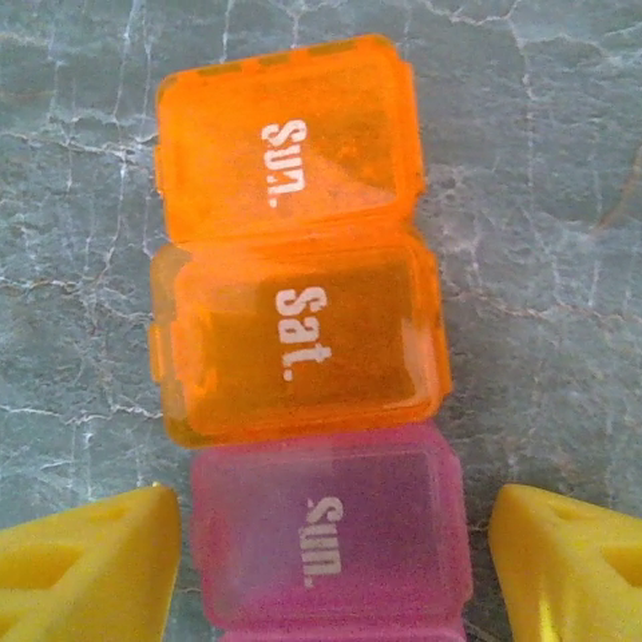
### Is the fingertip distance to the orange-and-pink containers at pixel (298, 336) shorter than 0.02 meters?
no

